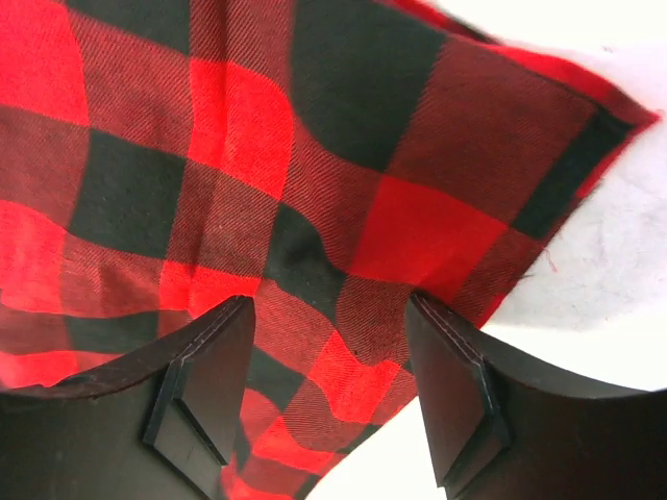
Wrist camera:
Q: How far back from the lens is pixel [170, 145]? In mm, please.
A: 136 mm.
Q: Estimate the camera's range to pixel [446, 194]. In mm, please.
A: 120 mm.
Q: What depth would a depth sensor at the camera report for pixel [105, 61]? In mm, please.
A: 123 mm.
